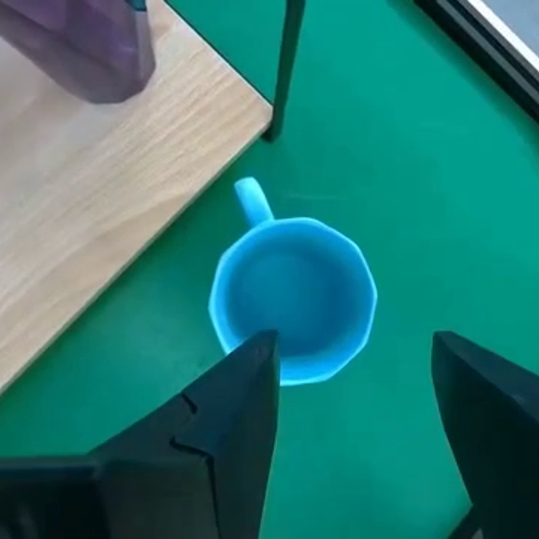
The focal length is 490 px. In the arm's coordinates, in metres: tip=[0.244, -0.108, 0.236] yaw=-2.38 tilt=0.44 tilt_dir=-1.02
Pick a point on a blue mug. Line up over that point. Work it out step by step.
Blue mug: at (294, 300)
Where the gripper would land: (305, 319)
Offset right in the picture ≈ -0.008 m
Offset up in the picture ≈ 0.015 m
Picture right, in the arm's axes = (cos(yaw), sin(yaw)) = (cos(-2.38), sin(-2.38)) = (-0.724, -0.690)
Picture up, in the arm's axes = (-sin(yaw), cos(yaw)) = (0.690, -0.724)
Move = offset right × picture right + offset up × picture up = -0.008 × (-0.724, -0.690) + 0.015 × (0.690, -0.724) = (0.016, -0.005) m
Goal = tip + move = (0.244, -0.108) + (0.016, -0.005) = (0.260, -0.113) m
Length of the move = √(0.016² + (-0.005)²) = 0.017 m
Lined up already (within 0.02 m)? 0.017 < 0.02, so yes
